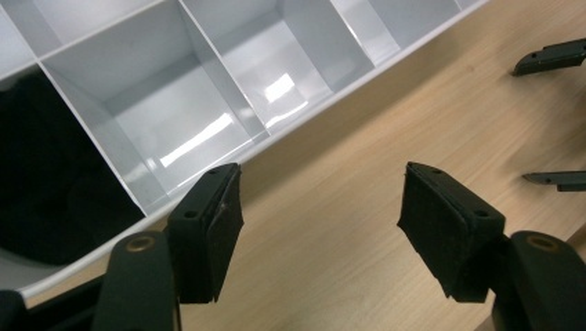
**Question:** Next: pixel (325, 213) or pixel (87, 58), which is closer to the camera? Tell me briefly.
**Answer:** Pixel (87, 58).

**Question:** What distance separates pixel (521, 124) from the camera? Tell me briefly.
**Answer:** 23.3 centimeters from the camera.

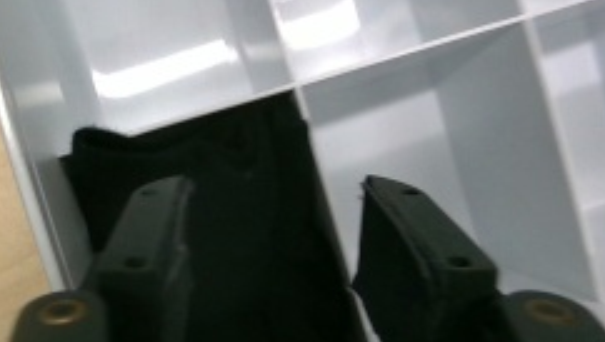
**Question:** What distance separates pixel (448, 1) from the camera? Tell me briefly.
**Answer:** 17.3 centimeters from the camera.

